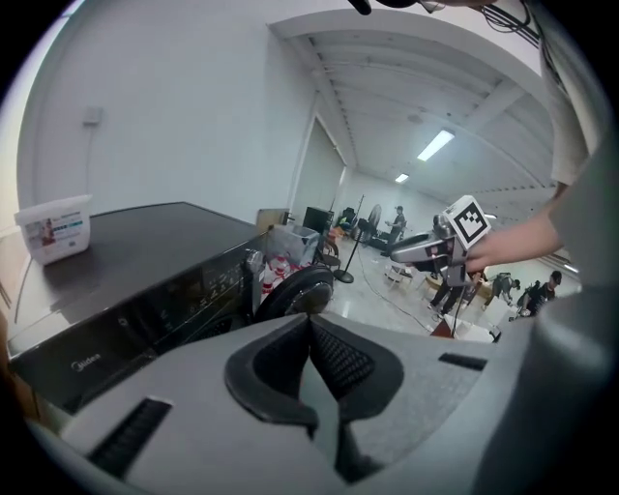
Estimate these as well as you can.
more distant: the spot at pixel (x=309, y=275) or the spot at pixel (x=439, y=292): spot at pixel (x=439, y=292)
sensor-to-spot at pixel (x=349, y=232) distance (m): 5.52
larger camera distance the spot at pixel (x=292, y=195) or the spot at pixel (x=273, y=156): spot at pixel (x=292, y=195)
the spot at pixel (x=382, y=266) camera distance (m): 3.83
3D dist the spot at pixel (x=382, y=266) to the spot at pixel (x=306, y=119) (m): 3.84
